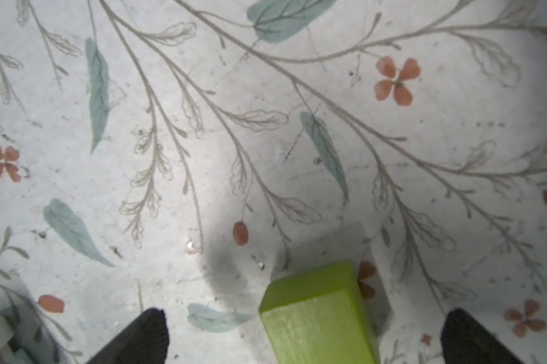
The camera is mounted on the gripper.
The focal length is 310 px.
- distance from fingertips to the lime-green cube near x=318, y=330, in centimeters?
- 0.5 centimeters
